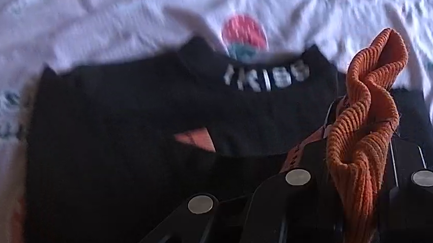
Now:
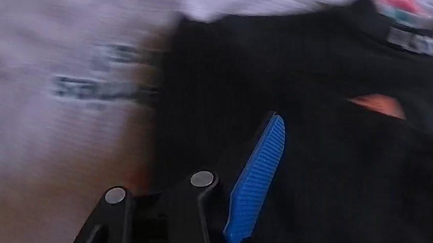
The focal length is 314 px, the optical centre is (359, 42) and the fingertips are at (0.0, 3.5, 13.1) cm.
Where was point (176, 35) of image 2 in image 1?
[42, 85]
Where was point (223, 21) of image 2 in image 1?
[76, 71]
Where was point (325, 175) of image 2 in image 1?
[144, 201]
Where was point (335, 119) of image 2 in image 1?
[156, 155]
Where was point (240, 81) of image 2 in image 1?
[84, 124]
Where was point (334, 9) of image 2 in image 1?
[170, 53]
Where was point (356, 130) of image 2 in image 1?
[171, 164]
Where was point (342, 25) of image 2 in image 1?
[178, 67]
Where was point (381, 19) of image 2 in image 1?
[217, 57]
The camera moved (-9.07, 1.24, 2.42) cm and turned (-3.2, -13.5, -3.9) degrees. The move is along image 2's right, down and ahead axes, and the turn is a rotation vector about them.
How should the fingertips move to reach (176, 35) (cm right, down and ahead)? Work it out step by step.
Same point in image 1: (42, 85)
Lens distortion: too large to triangulate
Depth by eye ≈ 18.5 cm
Right of the camera ≈ -12.3 cm
Down from the camera ≈ -0.4 cm
From the fingertips = (right, down, depth) - fingertips = (-12.3, -0.4, 18.5) - (0.0, 3.5, 13.1) = (-12.3, -3.9, 5.4) cm
If I closed now, would that point be between the fingertips? no
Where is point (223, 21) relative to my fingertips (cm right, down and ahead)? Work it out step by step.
Same point in image 1: (76, 71)
Lens distortion: too large to triangulate
Depth by eye ≈ 21.5 cm
Right of the camera ≈ -10.0 cm
Down from the camera ≈ -1.6 cm
From the fingertips = (right, down, depth) - fingertips = (-10.0, -1.6, 21.5) - (0.0, 3.5, 13.1) = (-10.0, -5.1, 8.4) cm
If I closed now, would that point be between the fingertips? no
